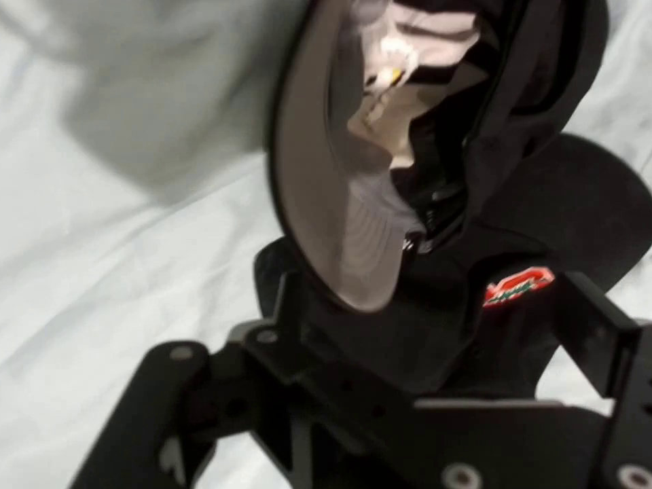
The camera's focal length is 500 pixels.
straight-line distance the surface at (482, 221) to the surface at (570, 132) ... 8 centimetres.
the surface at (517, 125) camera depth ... 26 centimetres.
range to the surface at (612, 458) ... 7 centimetres.
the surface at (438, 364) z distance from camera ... 31 centimetres.
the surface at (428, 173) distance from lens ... 27 centimetres.
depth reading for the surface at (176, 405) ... 9 centimetres.
